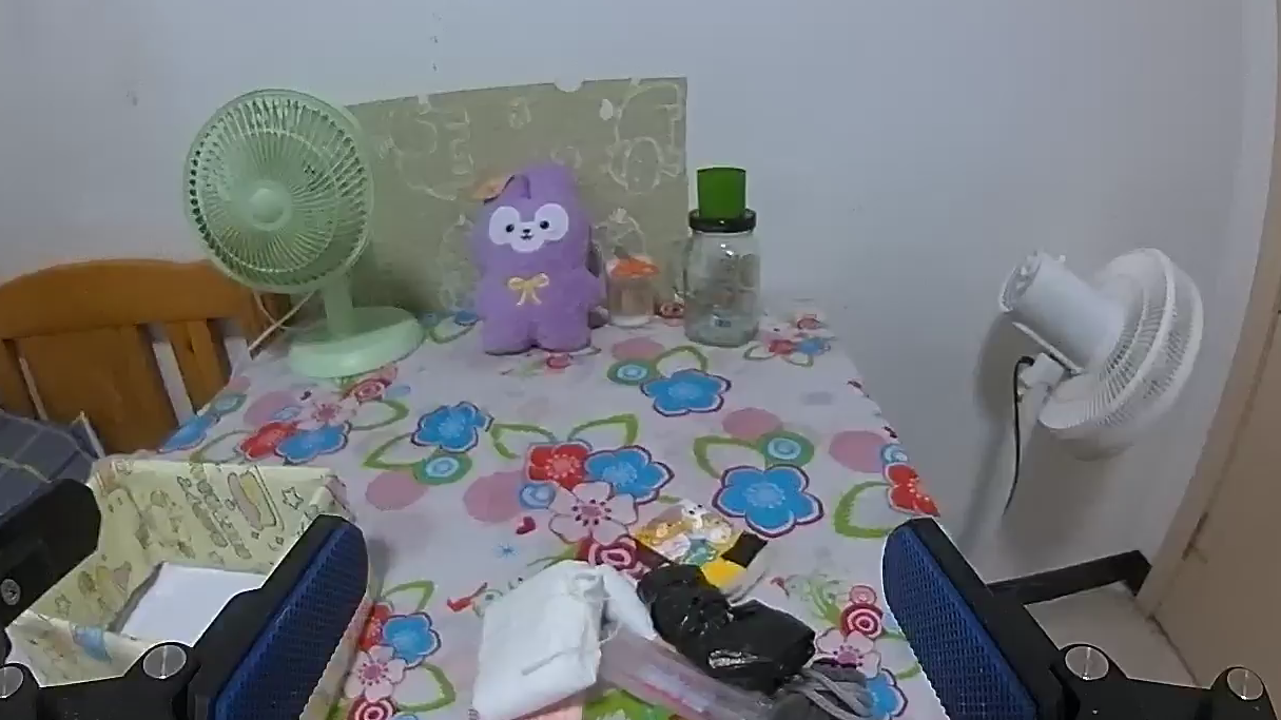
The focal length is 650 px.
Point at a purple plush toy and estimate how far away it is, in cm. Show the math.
Location: (537, 291)
Opposite edges: (475, 261), (588, 255)
Size in pixels = √((588 − 475)² + (261 − 255)²) = 113 px
Actual size ≈ 12.9 cm
Distance from the camera = focal length × actual size / size in pixels = 650 × 12.9 / 113 = 74.2 cm
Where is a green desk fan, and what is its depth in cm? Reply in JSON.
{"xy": [273, 172], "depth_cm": 55.4}
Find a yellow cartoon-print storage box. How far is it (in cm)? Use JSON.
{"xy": [162, 510], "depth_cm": 35.8}
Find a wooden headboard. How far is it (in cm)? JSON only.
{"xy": [80, 319], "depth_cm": 82.3}
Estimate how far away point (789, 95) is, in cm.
73.9
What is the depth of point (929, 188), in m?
0.78
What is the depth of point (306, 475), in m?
0.35
